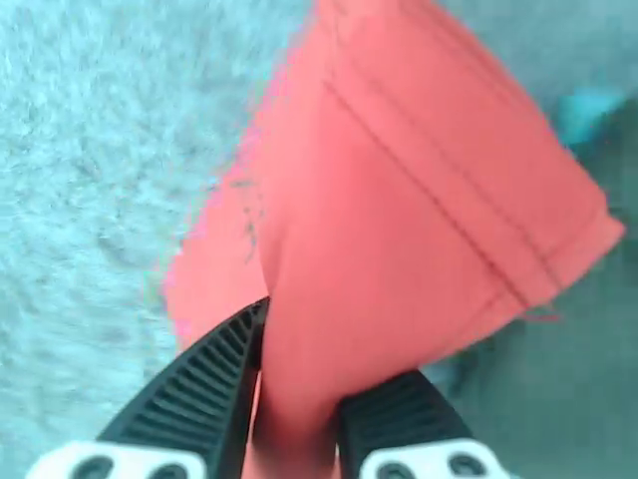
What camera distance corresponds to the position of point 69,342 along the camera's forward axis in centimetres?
24.9

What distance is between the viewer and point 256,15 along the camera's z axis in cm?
20.9

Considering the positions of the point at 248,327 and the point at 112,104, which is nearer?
the point at 248,327

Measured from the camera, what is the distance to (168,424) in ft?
0.274

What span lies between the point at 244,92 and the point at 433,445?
18.5 cm

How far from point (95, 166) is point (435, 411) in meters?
0.209

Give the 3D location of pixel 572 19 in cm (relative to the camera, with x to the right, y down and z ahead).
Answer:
(11.2, -10.1, 20.6)

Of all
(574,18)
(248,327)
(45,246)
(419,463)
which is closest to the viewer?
(419,463)

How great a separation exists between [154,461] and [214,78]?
18.6 cm

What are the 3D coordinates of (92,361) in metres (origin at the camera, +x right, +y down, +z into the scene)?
(-0.131, 0.068, 0.251)

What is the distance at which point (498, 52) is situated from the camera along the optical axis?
211 mm

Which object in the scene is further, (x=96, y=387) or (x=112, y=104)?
(x=96, y=387)

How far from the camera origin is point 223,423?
0.281 feet

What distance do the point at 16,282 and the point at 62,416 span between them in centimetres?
8.1

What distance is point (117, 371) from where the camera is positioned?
0.252 metres

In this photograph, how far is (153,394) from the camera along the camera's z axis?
0.295ft

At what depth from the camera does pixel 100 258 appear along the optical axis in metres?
0.238

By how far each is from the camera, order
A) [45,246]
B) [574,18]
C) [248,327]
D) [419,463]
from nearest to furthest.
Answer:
[419,463] < [248,327] < [574,18] < [45,246]

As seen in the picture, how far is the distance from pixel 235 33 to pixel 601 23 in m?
0.169

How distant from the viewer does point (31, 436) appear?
0.261 m

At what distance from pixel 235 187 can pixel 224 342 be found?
0.130m

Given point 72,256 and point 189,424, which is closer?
point 189,424

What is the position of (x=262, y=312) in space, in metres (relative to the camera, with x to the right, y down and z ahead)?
(-0.018, 0.020, 0.125)
